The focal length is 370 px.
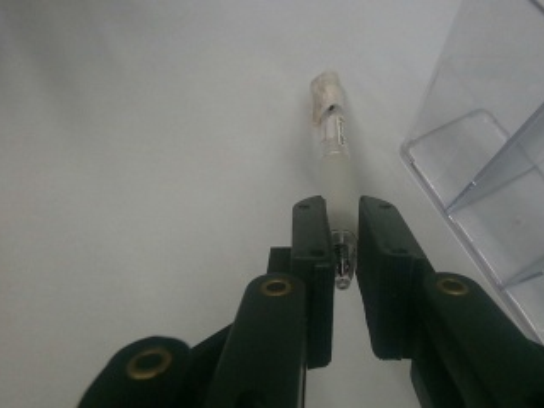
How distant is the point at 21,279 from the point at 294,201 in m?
0.130

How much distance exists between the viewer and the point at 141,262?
0.175 metres

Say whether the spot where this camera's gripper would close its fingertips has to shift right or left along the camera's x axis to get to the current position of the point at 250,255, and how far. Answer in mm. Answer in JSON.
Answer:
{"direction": "left", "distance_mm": 27}

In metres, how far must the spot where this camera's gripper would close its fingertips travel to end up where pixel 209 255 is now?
0.080

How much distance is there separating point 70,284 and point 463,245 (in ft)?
0.597

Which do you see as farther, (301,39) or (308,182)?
(301,39)

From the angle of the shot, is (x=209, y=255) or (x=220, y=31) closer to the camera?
(x=209, y=255)

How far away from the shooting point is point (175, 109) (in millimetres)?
208

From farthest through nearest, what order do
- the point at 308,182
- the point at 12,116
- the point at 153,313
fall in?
the point at 12,116, the point at 308,182, the point at 153,313

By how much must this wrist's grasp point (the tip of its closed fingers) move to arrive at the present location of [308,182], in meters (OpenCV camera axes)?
(0.001, -0.017, 0.075)

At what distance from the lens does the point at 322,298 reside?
7.6 cm

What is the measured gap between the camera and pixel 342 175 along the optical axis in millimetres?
131

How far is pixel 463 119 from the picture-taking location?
19.5 cm

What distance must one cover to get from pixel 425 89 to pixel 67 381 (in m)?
0.225

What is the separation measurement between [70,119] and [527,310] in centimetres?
24.8

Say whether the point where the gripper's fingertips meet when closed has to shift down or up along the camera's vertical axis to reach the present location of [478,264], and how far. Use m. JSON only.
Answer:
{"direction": "down", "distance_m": 0.021}

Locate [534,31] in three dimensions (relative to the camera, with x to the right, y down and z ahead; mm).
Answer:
(151, -99, 200)

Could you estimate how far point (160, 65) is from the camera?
0.728 feet

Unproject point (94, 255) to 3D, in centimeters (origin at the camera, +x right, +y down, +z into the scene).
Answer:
(-8.2, 2.4, 17.8)

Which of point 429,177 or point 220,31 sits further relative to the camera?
point 220,31

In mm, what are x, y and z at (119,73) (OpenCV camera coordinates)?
(-88, -75, 221)

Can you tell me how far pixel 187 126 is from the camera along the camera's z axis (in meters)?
0.204

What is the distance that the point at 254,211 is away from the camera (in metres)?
0.182

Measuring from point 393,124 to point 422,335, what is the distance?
14.9 centimetres

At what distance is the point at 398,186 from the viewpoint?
18.2 centimetres

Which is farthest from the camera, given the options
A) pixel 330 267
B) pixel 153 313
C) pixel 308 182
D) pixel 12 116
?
pixel 12 116

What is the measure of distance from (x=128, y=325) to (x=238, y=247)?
0.189 ft
